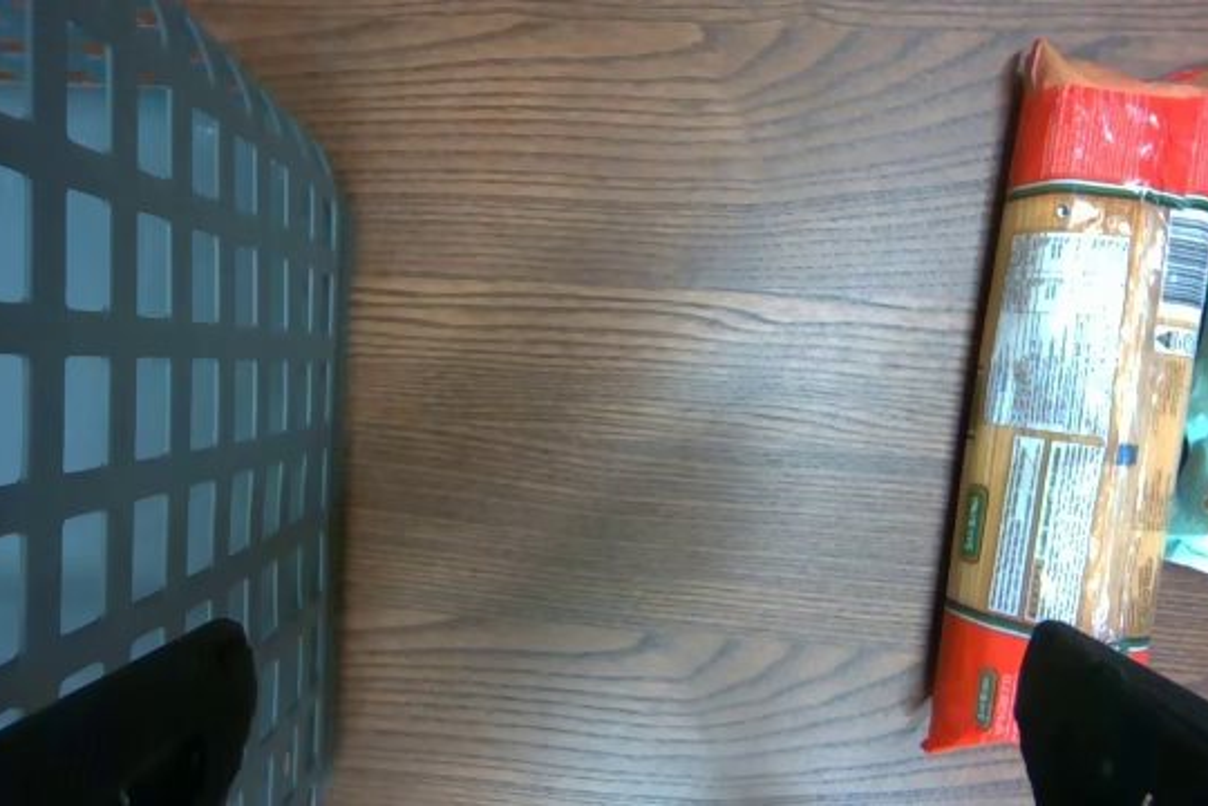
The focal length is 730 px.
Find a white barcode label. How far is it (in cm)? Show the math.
Location: (1193, 222)
Opposite edges: (1179, 319), (1194, 210)
Apparent size = √((1194 − 1179)² + (319 − 210)²) = 110 px
Physical size ≈ 4.4 cm
Distance from the camera = focal length × physical size / apparent size = 730 × 4.4 / 110 = 29.2 cm
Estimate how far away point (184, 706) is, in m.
0.082
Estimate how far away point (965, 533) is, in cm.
31.5
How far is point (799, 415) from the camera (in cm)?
33.6
